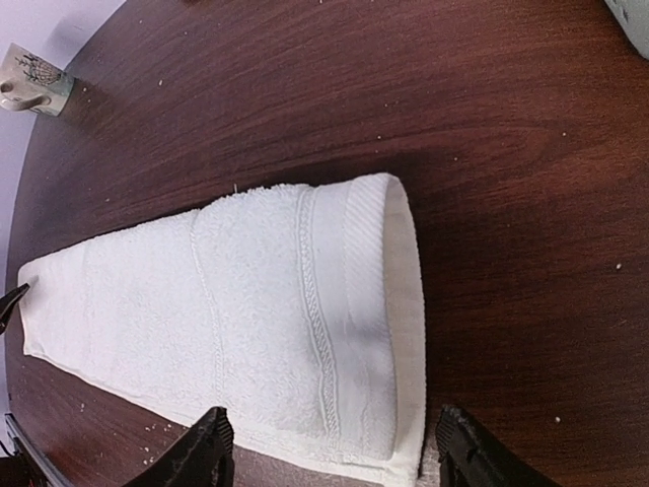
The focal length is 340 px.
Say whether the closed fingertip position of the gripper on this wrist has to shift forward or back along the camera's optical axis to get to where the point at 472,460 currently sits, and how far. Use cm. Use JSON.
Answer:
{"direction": "back", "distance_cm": 2.7}

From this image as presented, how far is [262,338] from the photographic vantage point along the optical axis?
0.140 m

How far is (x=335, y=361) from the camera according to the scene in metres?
0.118

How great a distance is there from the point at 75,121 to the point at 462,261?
496 millimetres

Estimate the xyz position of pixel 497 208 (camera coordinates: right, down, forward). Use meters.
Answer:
(0.064, -0.013, 0.120)

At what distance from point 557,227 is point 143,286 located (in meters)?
0.231

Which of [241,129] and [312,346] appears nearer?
[312,346]

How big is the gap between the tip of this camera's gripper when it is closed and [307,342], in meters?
0.037

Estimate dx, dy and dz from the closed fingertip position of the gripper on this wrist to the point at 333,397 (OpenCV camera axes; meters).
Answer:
(0.000, 0.003, 0.027)

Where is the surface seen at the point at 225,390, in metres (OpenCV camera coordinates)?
(-0.053, 0.076, 0.160)

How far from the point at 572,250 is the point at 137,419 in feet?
0.908

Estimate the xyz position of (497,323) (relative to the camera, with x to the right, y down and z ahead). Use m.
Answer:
(0.061, 0.030, 0.113)

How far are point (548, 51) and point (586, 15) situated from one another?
0.035 m

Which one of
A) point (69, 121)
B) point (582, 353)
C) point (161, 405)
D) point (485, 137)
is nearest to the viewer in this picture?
point (582, 353)

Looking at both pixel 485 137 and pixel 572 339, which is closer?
pixel 572 339

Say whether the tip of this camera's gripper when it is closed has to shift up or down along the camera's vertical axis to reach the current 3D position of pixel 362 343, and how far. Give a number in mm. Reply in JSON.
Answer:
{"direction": "up", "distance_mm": 21}

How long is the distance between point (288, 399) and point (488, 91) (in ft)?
0.504

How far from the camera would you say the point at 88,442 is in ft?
0.773

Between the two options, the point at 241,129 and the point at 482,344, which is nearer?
the point at 482,344

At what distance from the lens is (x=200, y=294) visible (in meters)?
0.170

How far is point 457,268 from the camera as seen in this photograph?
124mm

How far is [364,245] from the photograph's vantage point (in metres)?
0.108

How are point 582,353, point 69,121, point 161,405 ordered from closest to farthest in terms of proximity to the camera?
point 582,353, point 161,405, point 69,121

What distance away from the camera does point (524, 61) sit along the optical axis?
12.1 centimetres

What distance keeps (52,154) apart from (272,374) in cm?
51.3

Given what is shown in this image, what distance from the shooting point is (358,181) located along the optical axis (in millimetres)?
115

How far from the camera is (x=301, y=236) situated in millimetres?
121
